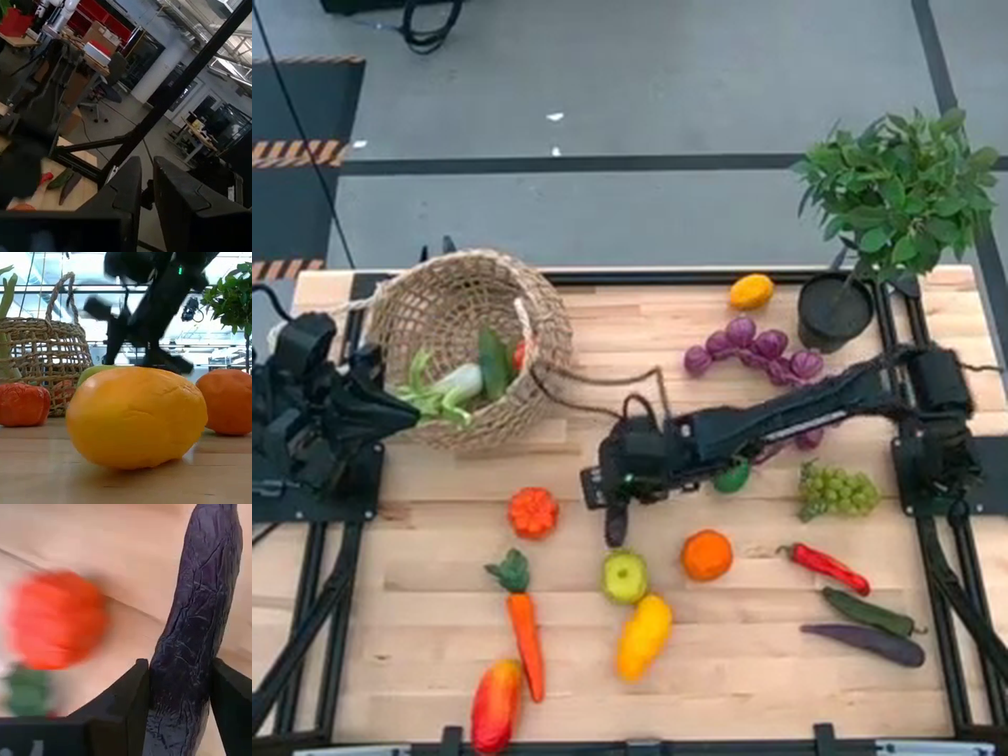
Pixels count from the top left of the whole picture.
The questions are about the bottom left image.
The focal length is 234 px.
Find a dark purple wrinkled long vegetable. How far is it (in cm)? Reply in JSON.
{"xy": [200, 605], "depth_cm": 9.1}
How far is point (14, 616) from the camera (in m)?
0.172
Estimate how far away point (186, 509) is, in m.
0.159
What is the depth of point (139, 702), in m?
0.076
